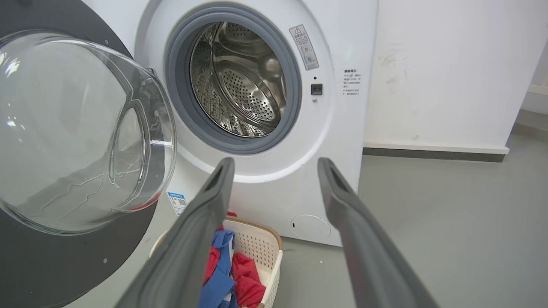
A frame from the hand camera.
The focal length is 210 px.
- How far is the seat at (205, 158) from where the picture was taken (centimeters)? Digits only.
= no seat in view
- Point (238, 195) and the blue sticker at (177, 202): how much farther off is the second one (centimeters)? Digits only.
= 11.5
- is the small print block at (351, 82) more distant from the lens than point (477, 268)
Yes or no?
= no
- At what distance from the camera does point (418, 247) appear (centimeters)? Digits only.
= 61.4
